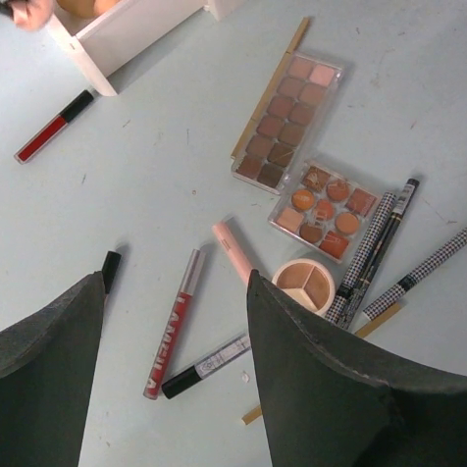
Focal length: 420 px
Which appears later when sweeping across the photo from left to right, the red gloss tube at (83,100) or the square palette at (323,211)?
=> the square palette
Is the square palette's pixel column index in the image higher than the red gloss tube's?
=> yes
